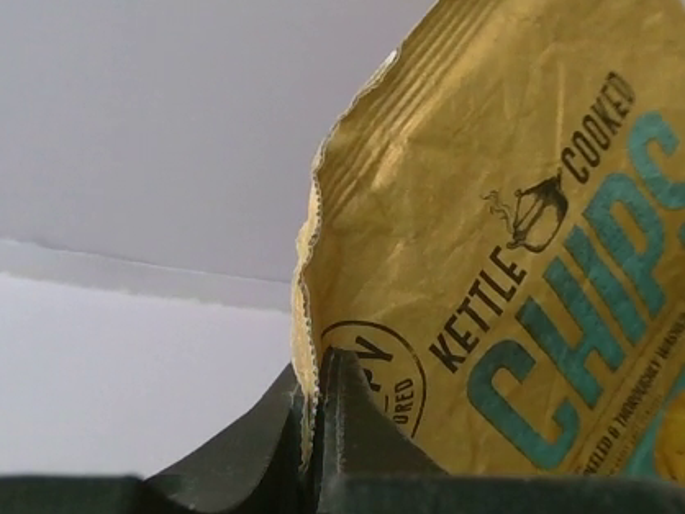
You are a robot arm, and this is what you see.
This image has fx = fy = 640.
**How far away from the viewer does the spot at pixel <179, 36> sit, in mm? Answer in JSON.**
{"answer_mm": 405}

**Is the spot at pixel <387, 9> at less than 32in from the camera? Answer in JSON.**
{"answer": true}

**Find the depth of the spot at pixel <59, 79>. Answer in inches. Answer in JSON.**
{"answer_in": 16}

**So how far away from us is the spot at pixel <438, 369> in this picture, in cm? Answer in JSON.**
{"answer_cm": 15}

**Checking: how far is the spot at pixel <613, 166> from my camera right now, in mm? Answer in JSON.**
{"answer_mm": 173}

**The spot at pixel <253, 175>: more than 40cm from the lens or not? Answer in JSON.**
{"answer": true}

